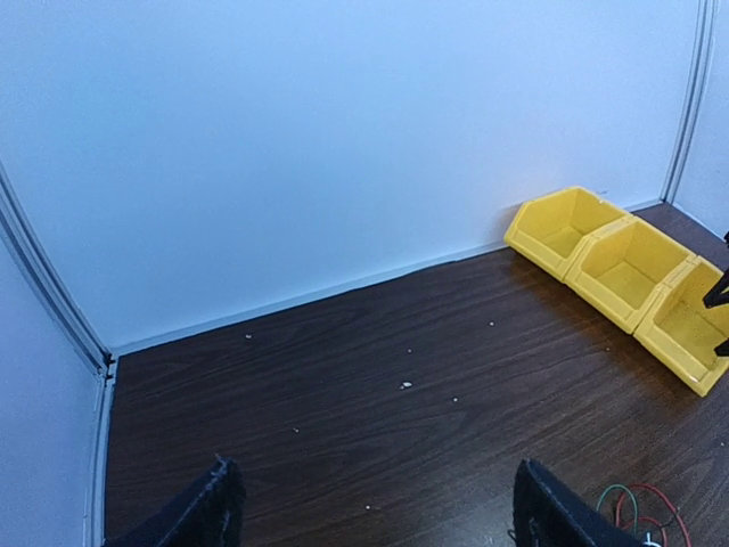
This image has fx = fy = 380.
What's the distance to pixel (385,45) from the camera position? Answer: about 37.9 cm
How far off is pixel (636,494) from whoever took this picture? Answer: about 27.0 cm
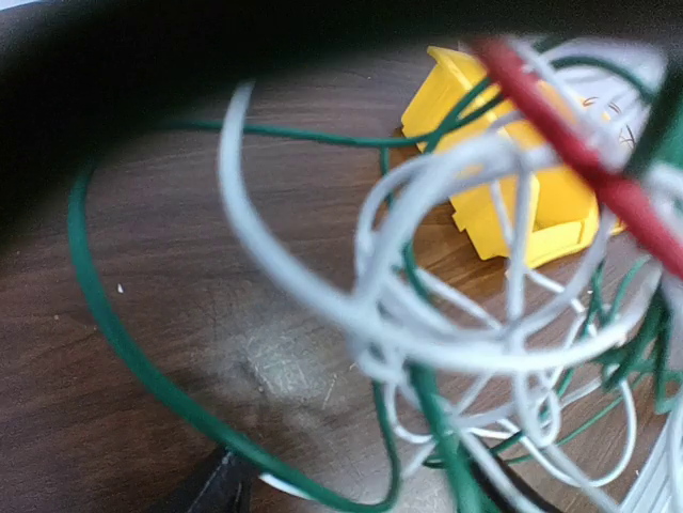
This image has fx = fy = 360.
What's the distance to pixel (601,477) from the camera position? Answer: about 20.4 cm
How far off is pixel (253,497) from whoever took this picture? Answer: about 13.7 cm
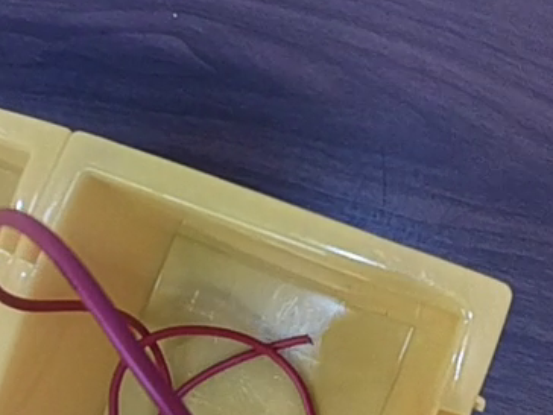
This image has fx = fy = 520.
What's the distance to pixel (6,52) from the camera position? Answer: about 24.4 cm
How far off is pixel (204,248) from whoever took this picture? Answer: about 19.5 cm
